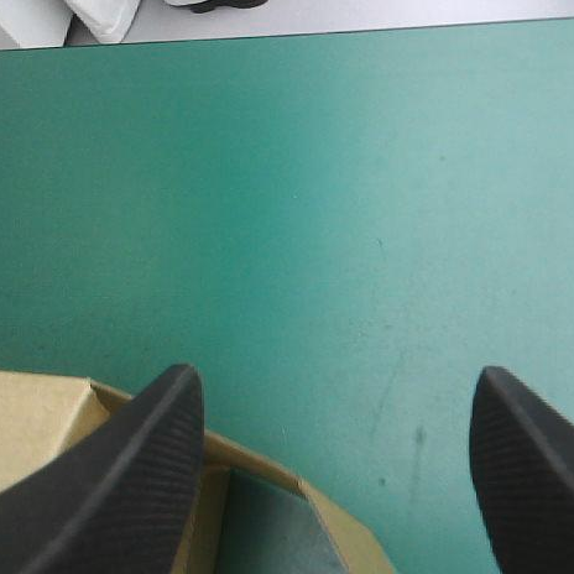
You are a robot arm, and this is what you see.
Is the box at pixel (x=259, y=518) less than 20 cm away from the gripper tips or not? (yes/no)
No
